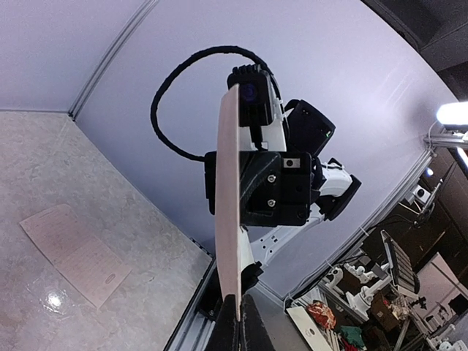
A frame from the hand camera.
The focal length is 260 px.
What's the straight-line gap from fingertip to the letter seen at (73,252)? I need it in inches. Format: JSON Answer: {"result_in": 17.3}
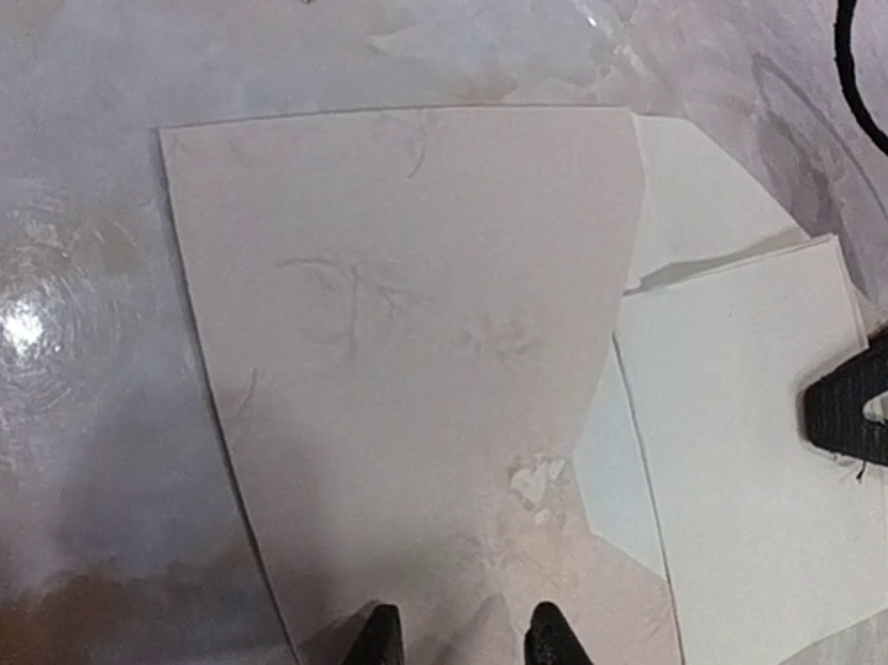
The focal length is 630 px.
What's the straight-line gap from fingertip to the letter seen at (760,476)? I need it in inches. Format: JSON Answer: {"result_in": 3.4}
